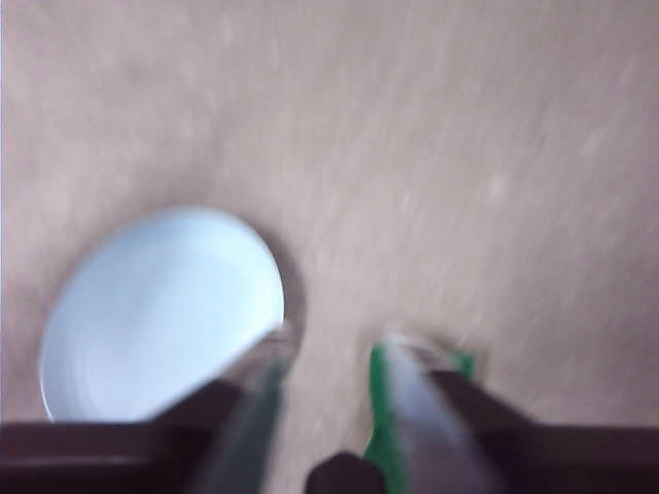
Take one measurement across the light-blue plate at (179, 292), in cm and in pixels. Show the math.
True size ≈ 19.6 cm
Edges: (41, 384), (263, 242)
Size in pixels = √((263 - 41)² + (384 - 242)²) = 264 px
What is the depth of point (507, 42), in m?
0.45
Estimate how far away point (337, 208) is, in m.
0.40
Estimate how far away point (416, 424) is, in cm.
10.1
